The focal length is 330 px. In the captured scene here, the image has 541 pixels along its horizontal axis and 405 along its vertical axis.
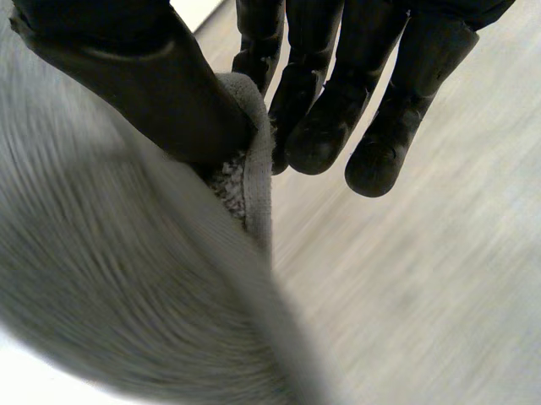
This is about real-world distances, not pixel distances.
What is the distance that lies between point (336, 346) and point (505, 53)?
0.567m

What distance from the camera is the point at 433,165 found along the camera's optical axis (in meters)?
0.552

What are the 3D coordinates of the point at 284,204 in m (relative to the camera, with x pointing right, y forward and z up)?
(0.032, 0.626, -0.009)

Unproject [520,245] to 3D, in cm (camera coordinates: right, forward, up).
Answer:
(36.5, 47.6, -6.7)

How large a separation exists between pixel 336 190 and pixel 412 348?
277 mm

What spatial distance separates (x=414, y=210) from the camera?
1.779ft

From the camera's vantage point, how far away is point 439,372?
0.464m

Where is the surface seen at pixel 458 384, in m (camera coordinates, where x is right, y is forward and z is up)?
(0.263, 0.453, -0.255)

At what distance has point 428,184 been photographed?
1.791 ft

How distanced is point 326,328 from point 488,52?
54.7cm

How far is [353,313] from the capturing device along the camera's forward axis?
52.6 centimetres

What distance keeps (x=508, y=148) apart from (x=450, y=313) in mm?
273

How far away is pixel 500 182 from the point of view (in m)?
0.508

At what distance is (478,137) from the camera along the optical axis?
0.538 m

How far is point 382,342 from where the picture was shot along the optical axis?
1.642ft

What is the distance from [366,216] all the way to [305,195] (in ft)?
0.381

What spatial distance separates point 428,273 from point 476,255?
0.242 ft

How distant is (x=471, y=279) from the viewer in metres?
0.486
